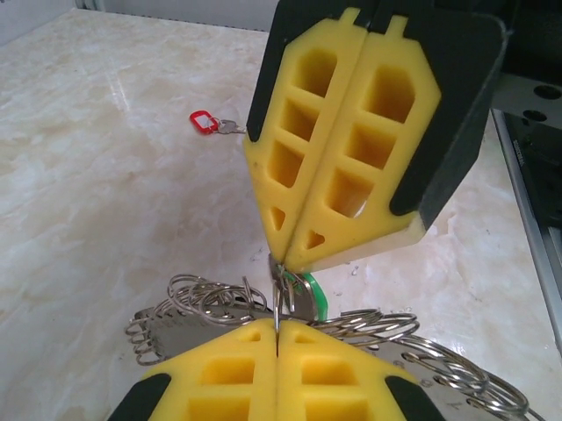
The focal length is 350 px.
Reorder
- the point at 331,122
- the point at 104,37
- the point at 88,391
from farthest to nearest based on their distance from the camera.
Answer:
the point at 104,37 → the point at 88,391 → the point at 331,122

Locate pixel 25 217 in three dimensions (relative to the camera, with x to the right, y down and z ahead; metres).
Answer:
(-0.215, 0.004, 0.295)

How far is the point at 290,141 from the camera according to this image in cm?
8.9

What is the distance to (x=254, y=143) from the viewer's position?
96 mm

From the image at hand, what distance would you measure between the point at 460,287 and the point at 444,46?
0.778 ft

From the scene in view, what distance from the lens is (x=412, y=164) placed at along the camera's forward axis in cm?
7.1

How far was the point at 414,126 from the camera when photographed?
70mm

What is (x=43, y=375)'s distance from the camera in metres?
0.211

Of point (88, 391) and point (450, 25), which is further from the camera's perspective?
point (88, 391)

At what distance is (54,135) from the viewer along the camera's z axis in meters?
0.374

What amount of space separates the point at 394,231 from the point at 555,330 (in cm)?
24.5

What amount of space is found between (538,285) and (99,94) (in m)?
0.501

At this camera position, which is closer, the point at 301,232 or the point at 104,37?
the point at 301,232

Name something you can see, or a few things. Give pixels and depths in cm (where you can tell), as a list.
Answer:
- green-headed key (318, 294)
- red-headed key (204, 122): 39.1 cm

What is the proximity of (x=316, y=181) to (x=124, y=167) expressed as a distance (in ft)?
1.001

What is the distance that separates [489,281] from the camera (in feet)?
0.858

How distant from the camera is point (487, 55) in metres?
0.062

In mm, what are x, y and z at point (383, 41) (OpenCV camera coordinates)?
(23, -36, 72)
